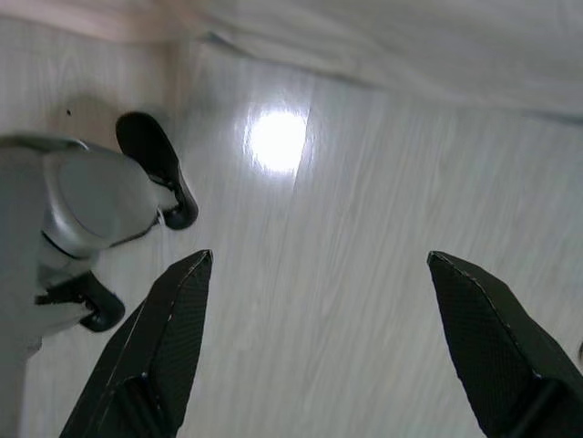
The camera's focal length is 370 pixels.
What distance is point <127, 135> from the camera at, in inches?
About 22.0 in.
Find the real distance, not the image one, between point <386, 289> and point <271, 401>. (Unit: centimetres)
Roughly 32.3 cm in a straight line.
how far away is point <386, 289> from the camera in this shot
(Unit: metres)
Around 0.711 m.
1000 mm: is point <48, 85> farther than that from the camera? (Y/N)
N
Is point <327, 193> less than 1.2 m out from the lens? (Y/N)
Y
